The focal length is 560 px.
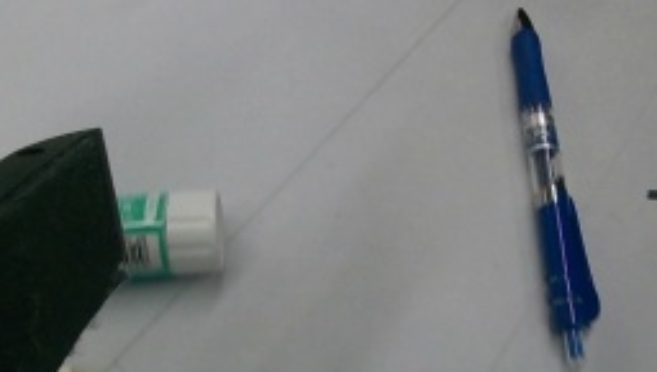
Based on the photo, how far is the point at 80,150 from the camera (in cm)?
8.1

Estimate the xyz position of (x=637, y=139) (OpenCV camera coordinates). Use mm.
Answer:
(124, -18, 216)

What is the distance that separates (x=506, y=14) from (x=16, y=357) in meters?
0.234

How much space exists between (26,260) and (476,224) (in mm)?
153

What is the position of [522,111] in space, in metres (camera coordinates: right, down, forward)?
(0.076, -0.029, 0.214)

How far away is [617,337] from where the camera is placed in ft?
0.579

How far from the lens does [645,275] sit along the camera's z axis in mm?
188

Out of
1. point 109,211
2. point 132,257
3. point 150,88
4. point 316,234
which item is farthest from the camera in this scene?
point 150,88

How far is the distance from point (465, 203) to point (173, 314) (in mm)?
106

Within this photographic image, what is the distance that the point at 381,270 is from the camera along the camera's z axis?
0.184 metres

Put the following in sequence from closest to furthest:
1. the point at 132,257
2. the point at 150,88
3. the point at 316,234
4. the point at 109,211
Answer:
the point at 109,211 → the point at 132,257 → the point at 316,234 → the point at 150,88

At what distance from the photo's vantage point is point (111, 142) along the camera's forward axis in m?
0.203

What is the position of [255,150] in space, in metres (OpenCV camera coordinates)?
(-0.026, -0.013, 0.205)

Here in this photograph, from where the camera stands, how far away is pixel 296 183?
0.199 m

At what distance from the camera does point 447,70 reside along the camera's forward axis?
228mm

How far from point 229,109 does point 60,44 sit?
2.87 inches

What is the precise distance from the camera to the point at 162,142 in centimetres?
20.5

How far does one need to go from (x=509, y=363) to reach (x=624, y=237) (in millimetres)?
67

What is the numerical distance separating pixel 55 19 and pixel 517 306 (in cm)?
20.8

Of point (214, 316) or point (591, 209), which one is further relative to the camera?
point (591, 209)

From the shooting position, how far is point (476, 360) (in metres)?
0.171

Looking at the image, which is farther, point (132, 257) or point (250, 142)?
point (250, 142)

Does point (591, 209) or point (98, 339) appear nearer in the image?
point (98, 339)
